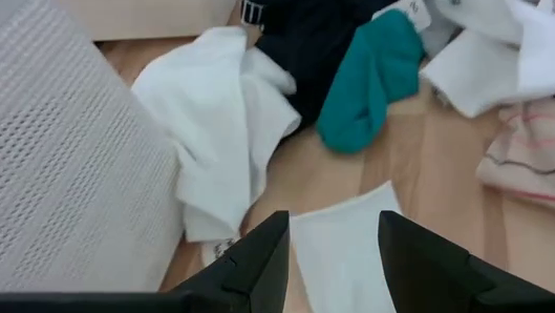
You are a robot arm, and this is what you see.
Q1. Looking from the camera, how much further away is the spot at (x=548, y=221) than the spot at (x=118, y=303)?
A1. It's 17 cm deeper.

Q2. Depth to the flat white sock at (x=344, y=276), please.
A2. It's about 23 cm away.

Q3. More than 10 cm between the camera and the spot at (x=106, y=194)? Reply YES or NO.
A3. YES.

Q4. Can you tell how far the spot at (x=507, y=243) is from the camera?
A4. About 21 cm from the camera.

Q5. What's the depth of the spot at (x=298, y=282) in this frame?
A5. 24 cm from the camera.

